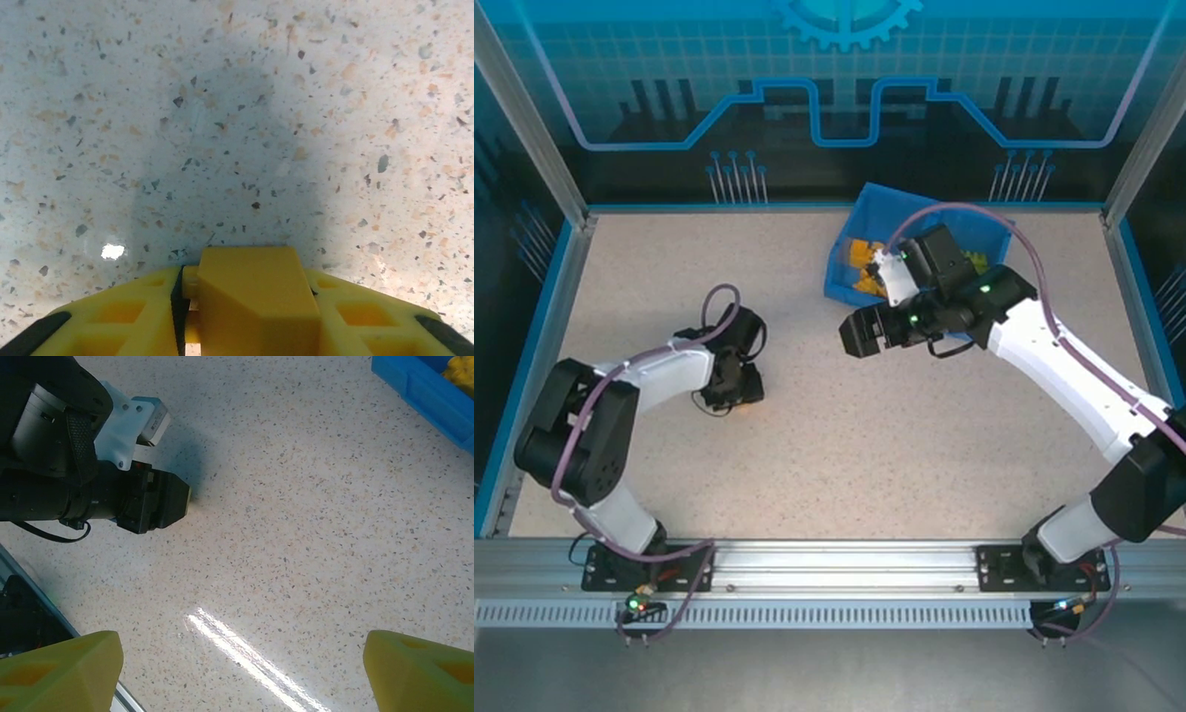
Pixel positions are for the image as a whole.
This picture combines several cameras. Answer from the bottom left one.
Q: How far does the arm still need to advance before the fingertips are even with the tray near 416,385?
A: 19.9 cm
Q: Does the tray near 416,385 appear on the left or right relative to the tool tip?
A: Right
